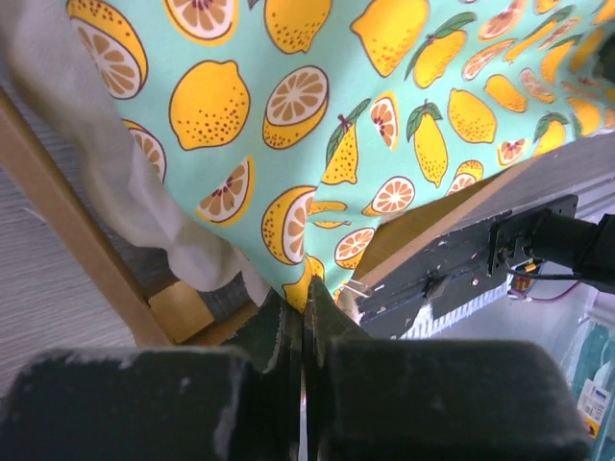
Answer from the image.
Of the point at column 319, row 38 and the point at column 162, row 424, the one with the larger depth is the point at column 319, row 38.
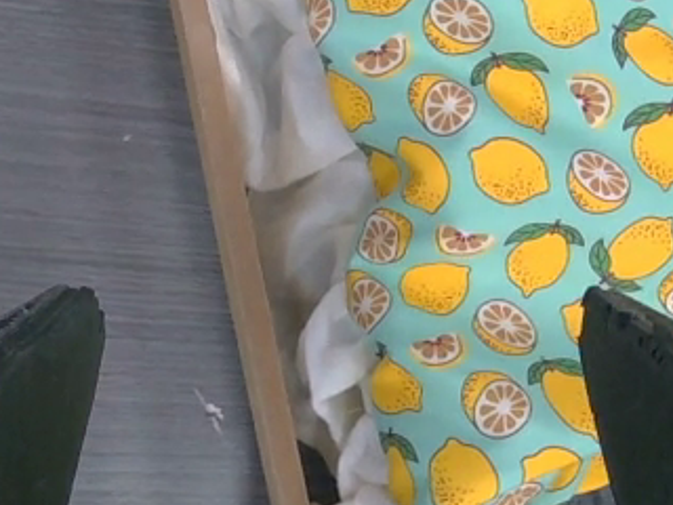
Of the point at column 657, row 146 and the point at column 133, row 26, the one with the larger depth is the point at column 133, row 26.
